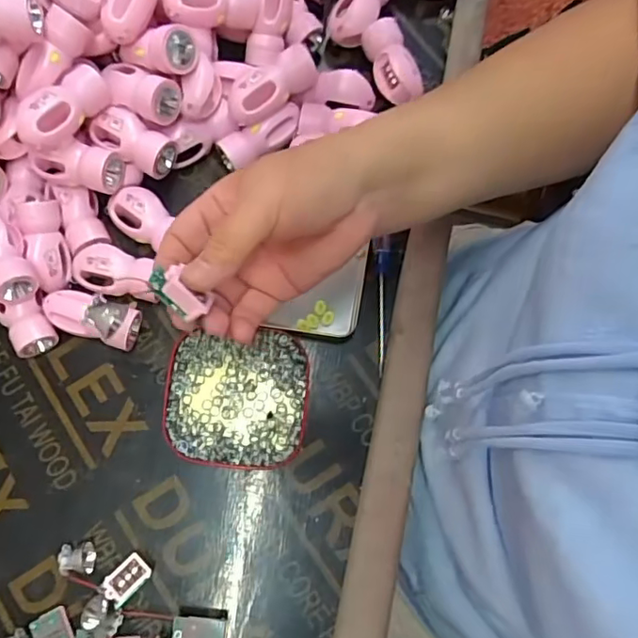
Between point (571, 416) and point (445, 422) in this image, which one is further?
point (445, 422)

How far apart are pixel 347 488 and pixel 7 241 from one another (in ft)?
0.947

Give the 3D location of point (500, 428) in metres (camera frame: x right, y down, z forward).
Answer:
(0.084, 0.054, 0.281)

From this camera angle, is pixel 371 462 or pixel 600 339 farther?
pixel 371 462

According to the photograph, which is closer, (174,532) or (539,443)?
(539,443)

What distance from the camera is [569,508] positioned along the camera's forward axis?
0.235 m

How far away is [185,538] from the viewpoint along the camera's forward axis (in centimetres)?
37.4

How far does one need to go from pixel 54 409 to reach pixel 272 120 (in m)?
0.265

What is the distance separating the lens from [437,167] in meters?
0.336

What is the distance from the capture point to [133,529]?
371mm

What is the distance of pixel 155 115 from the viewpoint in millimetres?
384

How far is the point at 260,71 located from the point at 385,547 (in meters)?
0.337

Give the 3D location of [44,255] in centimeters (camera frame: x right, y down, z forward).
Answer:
(-19.4, -4.3, 37.7)

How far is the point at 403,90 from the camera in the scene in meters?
0.443

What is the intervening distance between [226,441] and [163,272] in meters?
0.143

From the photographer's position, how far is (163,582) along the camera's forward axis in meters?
0.364

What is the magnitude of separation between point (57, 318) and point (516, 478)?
30.3 centimetres

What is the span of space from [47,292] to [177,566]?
0.697ft

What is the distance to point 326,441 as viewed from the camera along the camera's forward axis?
39.7 cm

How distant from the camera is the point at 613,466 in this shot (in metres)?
0.228

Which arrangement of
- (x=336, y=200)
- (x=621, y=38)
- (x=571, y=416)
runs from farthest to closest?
(x=621, y=38), (x=336, y=200), (x=571, y=416)

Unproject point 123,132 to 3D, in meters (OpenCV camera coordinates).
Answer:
(-0.140, -0.130, 0.389)

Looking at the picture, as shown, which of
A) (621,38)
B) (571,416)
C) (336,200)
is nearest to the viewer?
(571,416)
